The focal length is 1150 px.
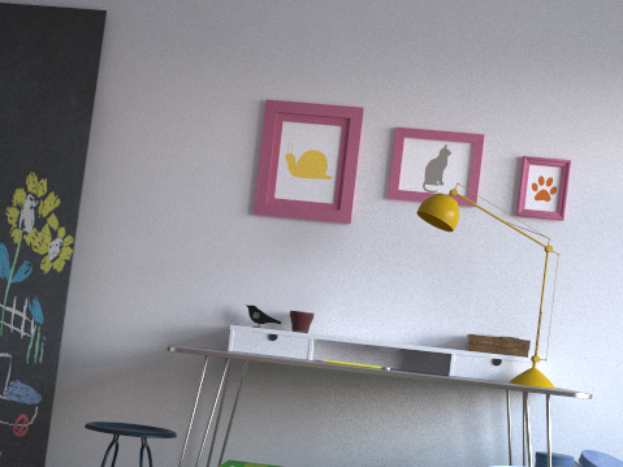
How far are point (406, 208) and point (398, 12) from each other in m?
0.74

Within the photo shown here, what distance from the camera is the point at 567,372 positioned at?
4320mm

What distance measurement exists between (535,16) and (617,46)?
12.5 inches

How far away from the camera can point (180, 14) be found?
4.56 meters

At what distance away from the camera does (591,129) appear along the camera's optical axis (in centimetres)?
441

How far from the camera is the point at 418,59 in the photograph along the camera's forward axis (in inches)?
176

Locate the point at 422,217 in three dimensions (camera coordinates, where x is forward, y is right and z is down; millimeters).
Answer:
(4080, 383, -51)

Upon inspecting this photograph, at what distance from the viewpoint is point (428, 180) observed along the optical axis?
174 inches

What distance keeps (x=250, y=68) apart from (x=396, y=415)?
4.73ft

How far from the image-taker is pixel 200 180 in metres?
4.49

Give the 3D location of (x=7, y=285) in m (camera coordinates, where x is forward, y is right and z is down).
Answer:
(4.35, -1.17, 0.20)

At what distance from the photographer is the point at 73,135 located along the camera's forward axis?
445 cm

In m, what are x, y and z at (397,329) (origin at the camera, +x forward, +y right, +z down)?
(4.38, 0.32, 0.37)

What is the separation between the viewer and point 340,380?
4.37 m

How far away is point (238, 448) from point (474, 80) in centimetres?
165

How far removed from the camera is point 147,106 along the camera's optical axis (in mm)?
4530

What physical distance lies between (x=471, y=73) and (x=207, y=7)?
3.42ft

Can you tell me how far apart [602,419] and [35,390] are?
2120 mm
